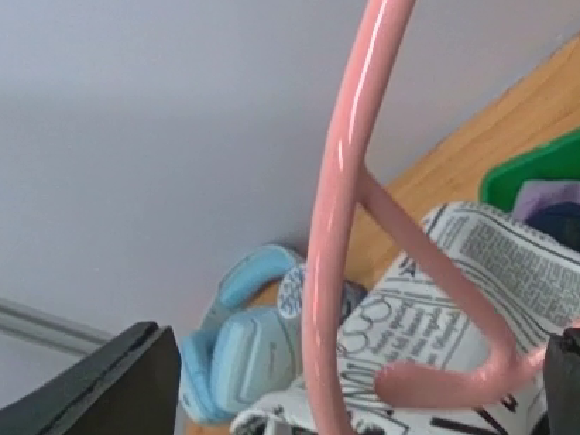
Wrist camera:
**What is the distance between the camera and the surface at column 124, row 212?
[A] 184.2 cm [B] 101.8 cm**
B

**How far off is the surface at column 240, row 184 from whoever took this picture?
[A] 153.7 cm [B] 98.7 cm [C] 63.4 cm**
B

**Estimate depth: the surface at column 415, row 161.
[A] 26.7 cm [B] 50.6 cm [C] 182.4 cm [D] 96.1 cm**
D

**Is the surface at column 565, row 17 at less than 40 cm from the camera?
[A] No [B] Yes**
A

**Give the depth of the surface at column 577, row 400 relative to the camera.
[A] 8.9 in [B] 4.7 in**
B

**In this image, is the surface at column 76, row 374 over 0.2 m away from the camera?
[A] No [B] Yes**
A

